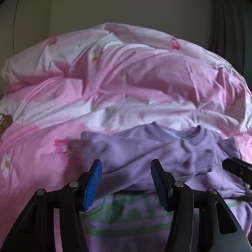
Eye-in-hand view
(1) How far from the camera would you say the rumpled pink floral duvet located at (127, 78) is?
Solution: 39.3 centimeters
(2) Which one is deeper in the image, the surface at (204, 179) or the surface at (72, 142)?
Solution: the surface at (72, 142)
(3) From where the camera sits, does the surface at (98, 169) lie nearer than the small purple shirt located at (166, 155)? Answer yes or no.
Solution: yes
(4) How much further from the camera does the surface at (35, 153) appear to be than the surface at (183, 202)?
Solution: 13.1 centimeters
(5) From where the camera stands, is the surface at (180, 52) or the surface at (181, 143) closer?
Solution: the surface at (181, 143)
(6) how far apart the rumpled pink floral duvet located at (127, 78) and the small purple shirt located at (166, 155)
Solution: 31.7 centimeters
